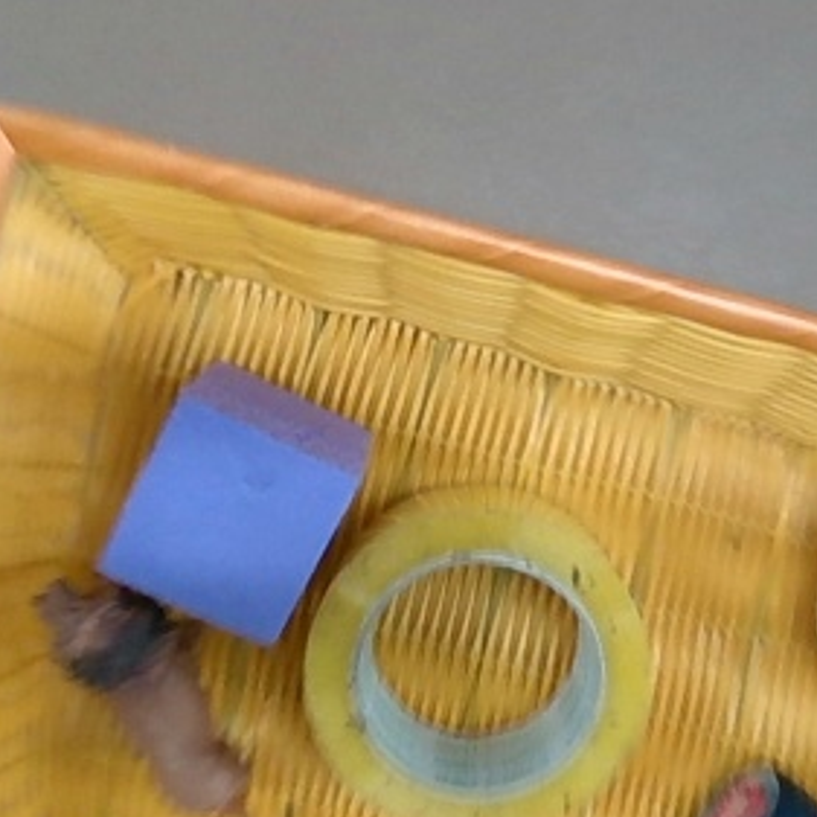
Is the horizontal gap from the yellow basket seen at <702, 425> to the left edge bigger than half the image width?
Yes.
If air were blown at the yellow basket seen at <702, 425> from the outside inward toward the photo's middle, which way would the yellow basket seen at <702, 425> be pushed, right or left?
Left.
